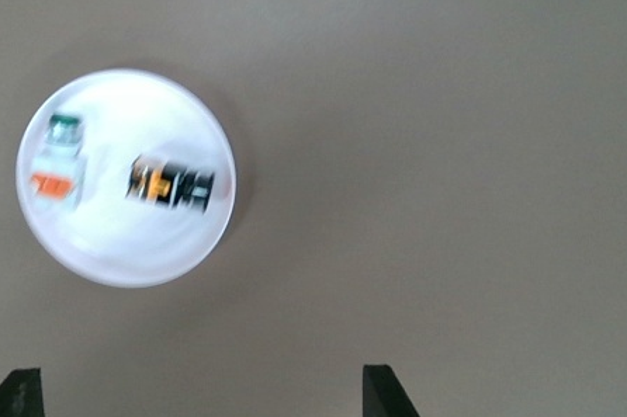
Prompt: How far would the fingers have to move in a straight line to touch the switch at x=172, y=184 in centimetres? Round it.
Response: 29

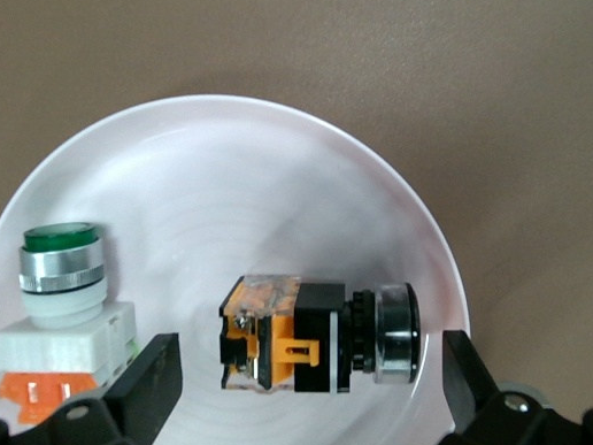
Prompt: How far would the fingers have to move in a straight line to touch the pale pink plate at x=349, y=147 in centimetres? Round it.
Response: 7

